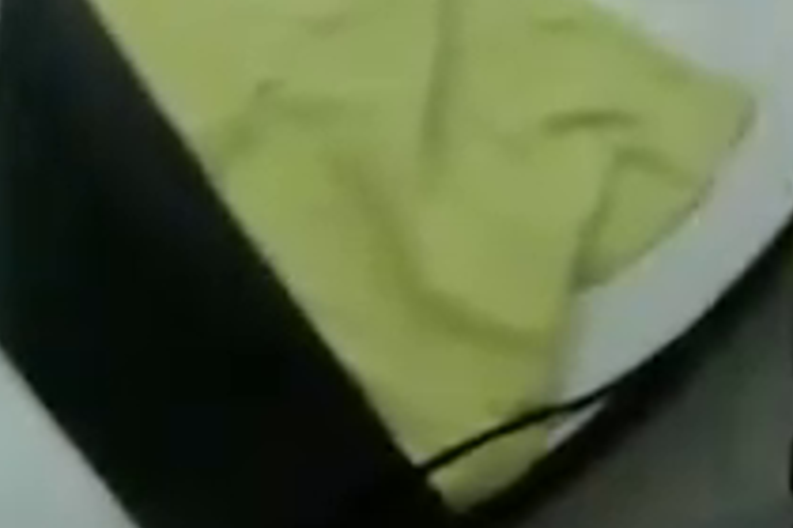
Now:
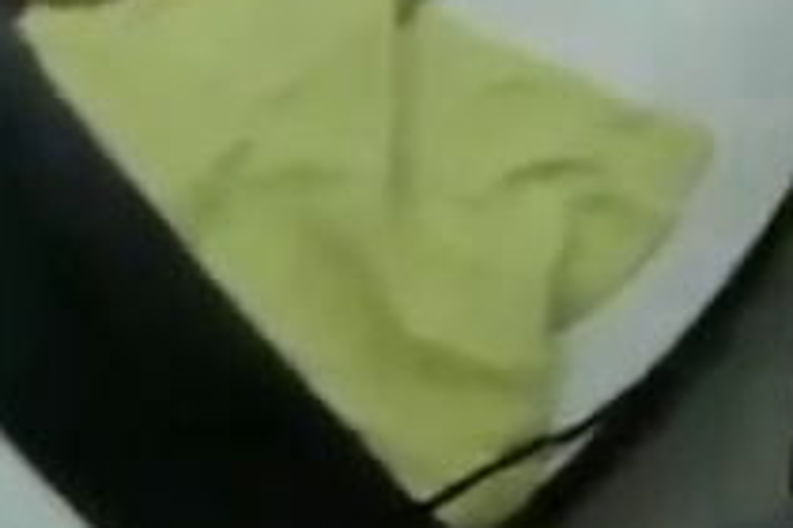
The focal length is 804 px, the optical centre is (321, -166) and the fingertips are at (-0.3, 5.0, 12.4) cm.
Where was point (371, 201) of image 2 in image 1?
[404, 143]
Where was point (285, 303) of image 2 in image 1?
[304, 246]
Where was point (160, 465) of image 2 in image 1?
[164, 409]
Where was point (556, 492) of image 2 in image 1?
[559, 462]
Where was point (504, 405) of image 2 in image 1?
[514, 368]
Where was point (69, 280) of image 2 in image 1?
[90, 213]
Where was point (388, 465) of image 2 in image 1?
[390, 424]
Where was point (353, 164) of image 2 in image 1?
[389, 102]
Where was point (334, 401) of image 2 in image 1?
[344, 353]
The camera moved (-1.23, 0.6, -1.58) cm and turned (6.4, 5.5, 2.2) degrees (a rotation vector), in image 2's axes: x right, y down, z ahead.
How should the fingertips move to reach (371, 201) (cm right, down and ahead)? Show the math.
In image 1: (404, 143)
Lens distortion: too large to triangulate
Depth ≈ 34.4 cm
Right of the camera ≈ 2.3 cm
Down from the camera ≈ 17.0 cm
Offset = (right, down, depth) - fingertips = (2.3, 17.0, 34.4) - (-0.3, 5.0, 12.4) = (2.6, 12.0, 22.0) cm
Is that point where the fingertips would close? no
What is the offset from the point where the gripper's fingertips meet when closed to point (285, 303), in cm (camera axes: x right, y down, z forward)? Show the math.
In image 1: (304, 246)
Lens distortion: too large to triangulate
Depth ≈ 29.3 cm
Right of the camera ≈ -1.5 cm
Down from the camera ≈ 19.6 cm
Offset = (right, down, depth) - fingertips = (-1.5, 19.6, 29.3) - (-0.3, 5.0, 12.4) = (-1.2, 14.6, 16.9) cm
Is that point where the fingertips would close? no
